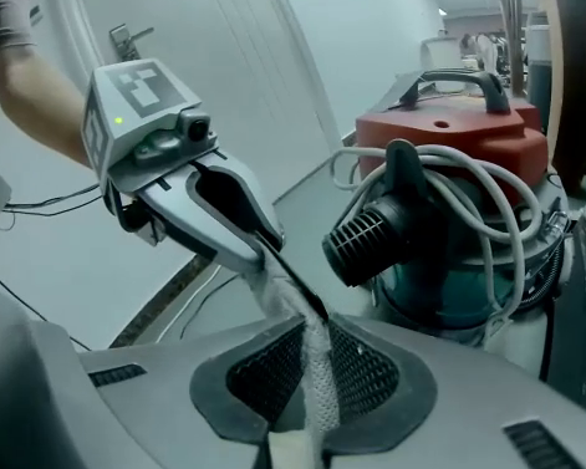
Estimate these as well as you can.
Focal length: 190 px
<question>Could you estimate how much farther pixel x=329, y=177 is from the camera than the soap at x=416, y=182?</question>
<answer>No soap in view, so I can't say.</answer>
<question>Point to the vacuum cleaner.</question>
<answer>x=458, y=144</answer>
